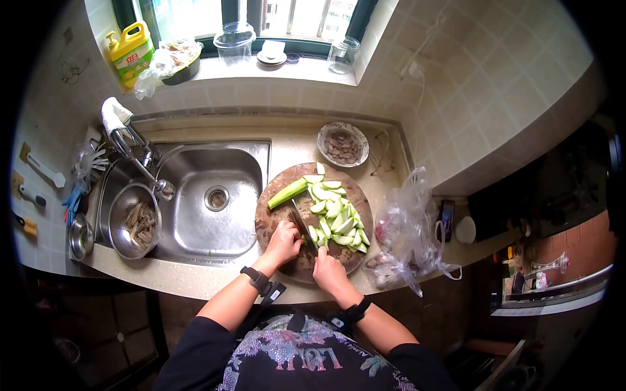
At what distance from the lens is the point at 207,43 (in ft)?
1.439

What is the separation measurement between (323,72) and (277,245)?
0.506m

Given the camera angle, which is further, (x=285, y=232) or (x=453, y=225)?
(x=453, y=225)

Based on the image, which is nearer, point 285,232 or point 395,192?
point 285,232

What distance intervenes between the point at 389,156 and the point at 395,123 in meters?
0.144

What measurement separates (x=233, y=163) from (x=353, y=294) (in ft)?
2.285

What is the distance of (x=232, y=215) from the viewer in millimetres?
753

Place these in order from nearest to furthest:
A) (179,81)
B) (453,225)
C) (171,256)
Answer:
(179,81) → (171,256) → (453,225)

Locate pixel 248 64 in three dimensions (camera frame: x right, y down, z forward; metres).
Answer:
(-0.211, -0.371, 0.506)

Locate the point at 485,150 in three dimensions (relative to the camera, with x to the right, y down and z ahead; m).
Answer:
(0.406, -0.087, 0.350)

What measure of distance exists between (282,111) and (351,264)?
20.63 inches

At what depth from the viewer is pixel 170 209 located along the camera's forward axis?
672mm

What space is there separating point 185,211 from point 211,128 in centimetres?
36.5

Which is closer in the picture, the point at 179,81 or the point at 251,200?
the point at 179,81

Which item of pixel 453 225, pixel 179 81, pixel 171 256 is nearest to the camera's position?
pixel 179 81

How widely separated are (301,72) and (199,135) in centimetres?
42.4

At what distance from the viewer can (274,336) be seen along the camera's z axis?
0.249 m

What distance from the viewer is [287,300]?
0.486m

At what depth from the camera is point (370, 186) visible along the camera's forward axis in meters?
0.672

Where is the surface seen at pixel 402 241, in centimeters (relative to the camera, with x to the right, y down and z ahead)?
(25.6, 16.9, 54.9)

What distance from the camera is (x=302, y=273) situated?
1.617ft

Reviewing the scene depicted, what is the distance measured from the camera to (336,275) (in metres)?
0.408

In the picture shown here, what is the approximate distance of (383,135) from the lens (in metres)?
0.710
